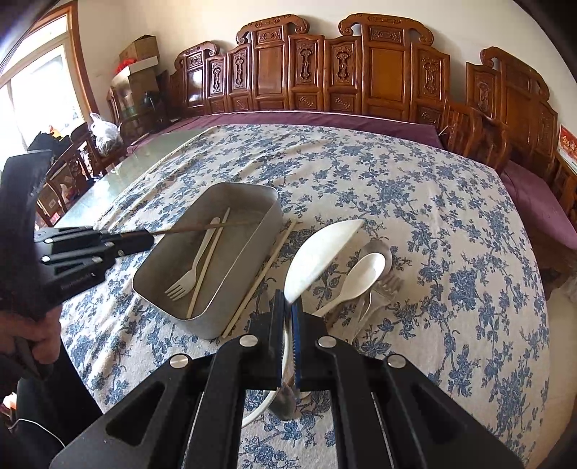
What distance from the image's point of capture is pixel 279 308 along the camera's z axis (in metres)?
0.107

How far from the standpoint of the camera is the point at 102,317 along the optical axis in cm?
24.3

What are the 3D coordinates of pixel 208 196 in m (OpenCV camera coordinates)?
(-0.121, -0.073, 0.326)

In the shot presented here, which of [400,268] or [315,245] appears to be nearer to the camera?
[315,245]

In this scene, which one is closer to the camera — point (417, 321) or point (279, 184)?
point (417, 321)

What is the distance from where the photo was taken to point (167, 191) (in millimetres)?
451

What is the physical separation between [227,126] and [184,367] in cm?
82.1

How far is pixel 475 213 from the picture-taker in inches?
11.78

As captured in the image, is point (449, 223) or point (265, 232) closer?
point (265, 232)

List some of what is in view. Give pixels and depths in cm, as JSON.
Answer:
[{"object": "white ladle", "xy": [317, 253], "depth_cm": 11.9}]

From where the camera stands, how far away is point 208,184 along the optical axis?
439 mm

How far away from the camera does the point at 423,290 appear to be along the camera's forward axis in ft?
0.744

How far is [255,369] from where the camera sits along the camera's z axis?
70mm

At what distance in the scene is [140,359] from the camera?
0.660 feet

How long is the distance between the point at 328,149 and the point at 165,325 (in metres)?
0.481

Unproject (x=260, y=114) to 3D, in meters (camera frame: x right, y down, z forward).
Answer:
(-0.156, -0.772, 1.164)

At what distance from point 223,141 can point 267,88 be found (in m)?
0.884

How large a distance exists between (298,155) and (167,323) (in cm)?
42.4
